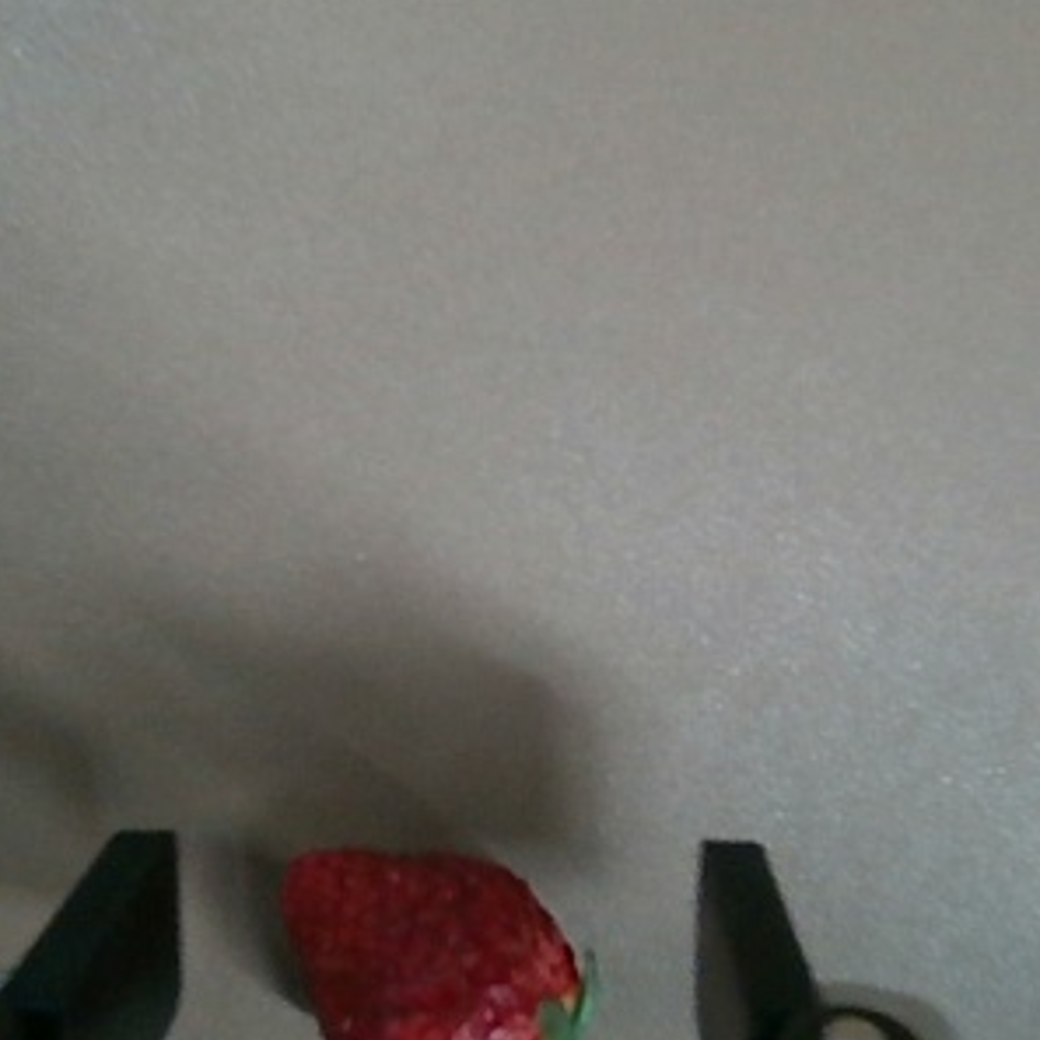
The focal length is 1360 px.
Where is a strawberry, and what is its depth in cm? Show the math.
Position in the image: (446, 975)
Edge pixels: (321, 1020), (570, 948)
Span in pixels = sqrt((570 - 321)^2 + (1020 - 948)^2) = 259 px
True span: about 3.0 cm
Depth = focal length * true span / span in pixels = 1360 * 3.0 / 259 = 15.8 cm
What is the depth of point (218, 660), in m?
0.17
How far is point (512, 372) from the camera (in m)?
0.17
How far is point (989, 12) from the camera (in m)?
0.18
